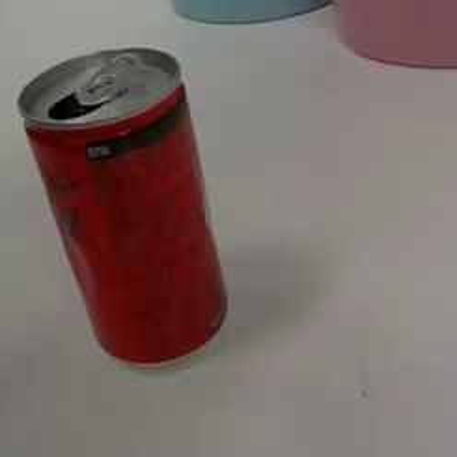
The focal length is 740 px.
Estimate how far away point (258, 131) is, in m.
0.396
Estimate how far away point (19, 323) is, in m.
0.296
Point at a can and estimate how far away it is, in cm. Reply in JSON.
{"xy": [127, 232], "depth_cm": 23.1}
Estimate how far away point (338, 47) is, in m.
0.472
